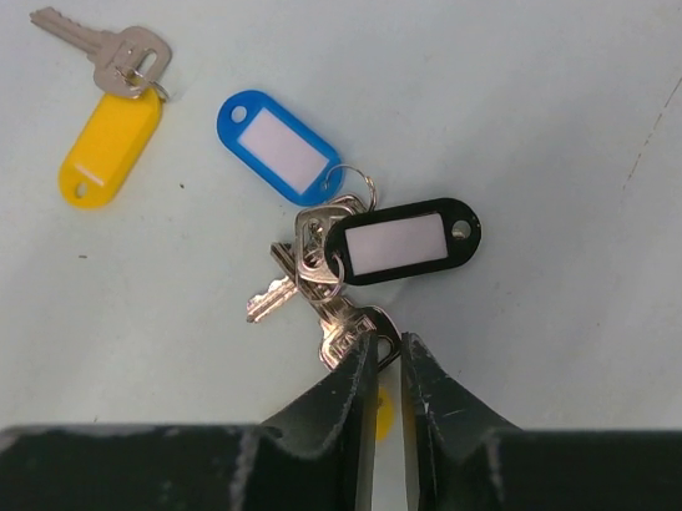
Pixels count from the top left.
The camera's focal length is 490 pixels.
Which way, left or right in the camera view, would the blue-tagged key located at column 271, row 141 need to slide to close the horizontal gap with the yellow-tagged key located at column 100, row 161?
left
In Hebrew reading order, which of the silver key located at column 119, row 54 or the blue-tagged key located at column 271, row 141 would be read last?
the silver key
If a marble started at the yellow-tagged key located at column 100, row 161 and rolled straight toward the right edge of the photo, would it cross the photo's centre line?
yes
